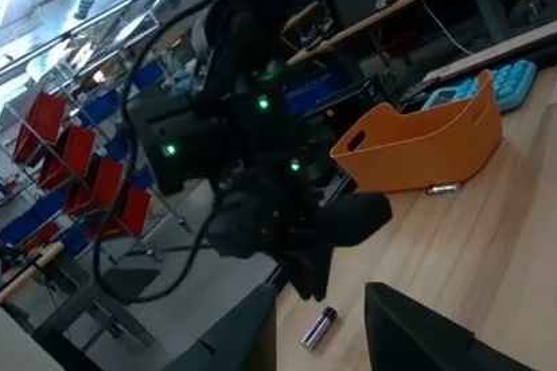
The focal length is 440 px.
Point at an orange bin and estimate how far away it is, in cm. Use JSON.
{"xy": [424, 148], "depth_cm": 49.8}
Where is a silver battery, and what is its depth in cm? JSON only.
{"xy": [314, 336], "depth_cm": 44.4}
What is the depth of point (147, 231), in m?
4.008
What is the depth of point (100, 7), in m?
4.600
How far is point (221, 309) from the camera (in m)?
2.494
